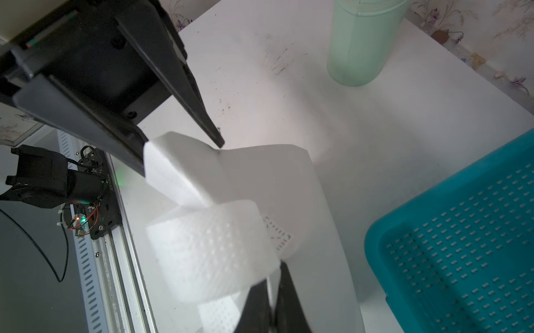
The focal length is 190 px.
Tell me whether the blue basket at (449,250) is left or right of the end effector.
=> Right.
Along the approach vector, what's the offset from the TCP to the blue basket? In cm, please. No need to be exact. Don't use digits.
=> Thirteen centimetres.
